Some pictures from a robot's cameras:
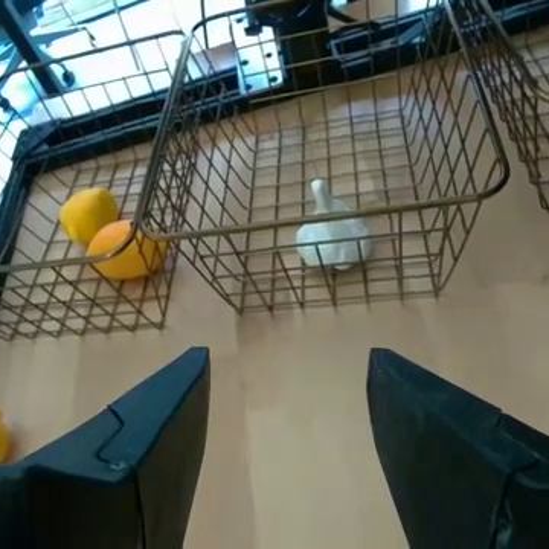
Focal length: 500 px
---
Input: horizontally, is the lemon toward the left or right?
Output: left
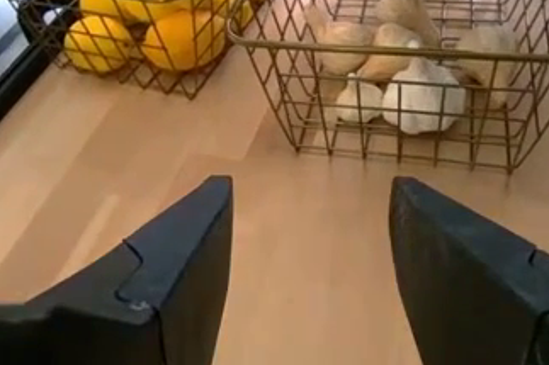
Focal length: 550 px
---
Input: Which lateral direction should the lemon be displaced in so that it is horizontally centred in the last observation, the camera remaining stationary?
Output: right
